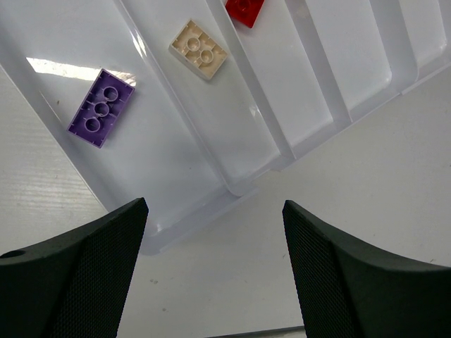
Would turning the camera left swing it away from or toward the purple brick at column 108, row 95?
toward
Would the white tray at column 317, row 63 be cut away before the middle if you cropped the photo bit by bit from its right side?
yes
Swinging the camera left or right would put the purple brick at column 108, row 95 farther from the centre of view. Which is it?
right
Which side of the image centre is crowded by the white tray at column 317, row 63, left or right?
right
